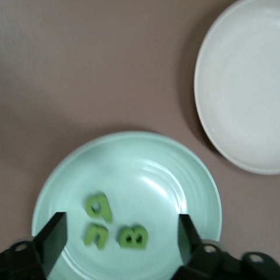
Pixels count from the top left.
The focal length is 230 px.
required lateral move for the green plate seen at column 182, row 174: Right
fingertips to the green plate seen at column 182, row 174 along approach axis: 0.09 m
